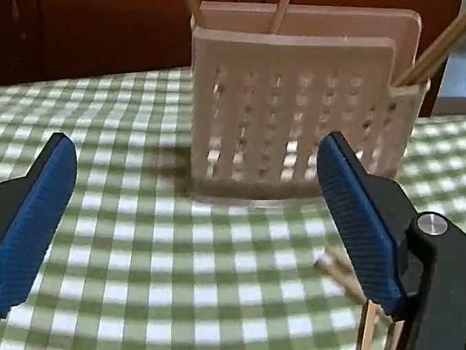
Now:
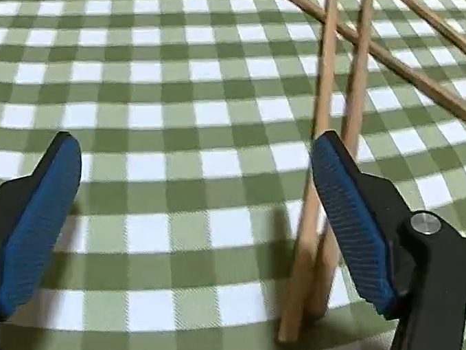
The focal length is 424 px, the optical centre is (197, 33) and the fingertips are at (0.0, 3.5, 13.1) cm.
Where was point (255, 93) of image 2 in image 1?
[294, 349]
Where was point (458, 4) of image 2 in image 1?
out of view
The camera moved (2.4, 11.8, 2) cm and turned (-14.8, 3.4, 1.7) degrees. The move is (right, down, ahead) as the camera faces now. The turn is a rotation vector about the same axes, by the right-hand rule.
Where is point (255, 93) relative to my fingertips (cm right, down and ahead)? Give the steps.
Match in image 1: (294, 349)
Lens distortion: too large to triangulate
Depth: about 19.6 cm
Right of the camera = (x - centre x) * depth / focal length = (255 - 197) * 19.6 / 424 = 2.7 cm
Down from the camera = (y - centre y) * depth / focal length = (93 - 33) * 19.6 / 424 = 2.8 cm
From the fingertips = (right, down, depth) - fingertips = (2.7, 2.8, 19.6) - (0.0, 3.5, 13.1) = (2.7, -0.7, 6.5) cm
Would the fingertips close on that exact spot? no
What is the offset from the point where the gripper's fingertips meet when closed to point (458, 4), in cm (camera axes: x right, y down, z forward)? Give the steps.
Match in image 1: out of view, so can't triangulate
Depth: about 27.5 cm
Right of the camera: about 19.6 cm
Down from the camera: about -2.2 cm
From the fingertips = (right, down, depth) - fingertips = (19.6, -2.2, 27.5) - (0.0, 3.5, 13.1) = (19.6, -5.7, 14.4) cm
Would the fingertips close on that exact spot? no
